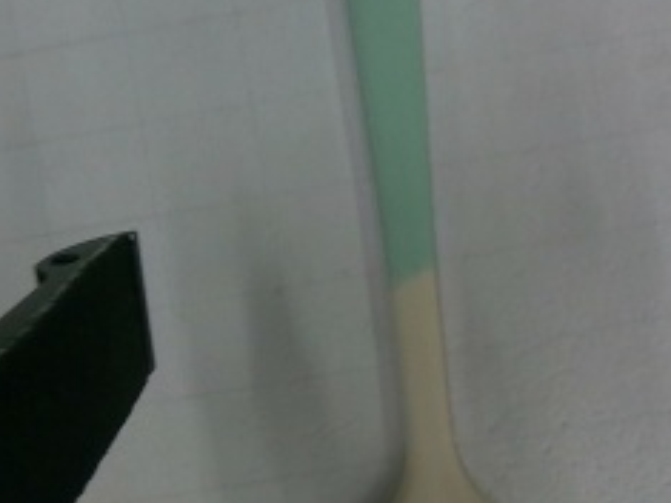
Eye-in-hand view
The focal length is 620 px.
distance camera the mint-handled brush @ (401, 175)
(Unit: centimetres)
Approximately 12.9 centimetres.

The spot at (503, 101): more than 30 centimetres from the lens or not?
no

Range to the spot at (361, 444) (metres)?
0.133 metres or so.

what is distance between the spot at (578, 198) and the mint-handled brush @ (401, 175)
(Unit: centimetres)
It's about 3.7 centimetres.

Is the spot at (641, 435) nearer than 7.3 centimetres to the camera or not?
no

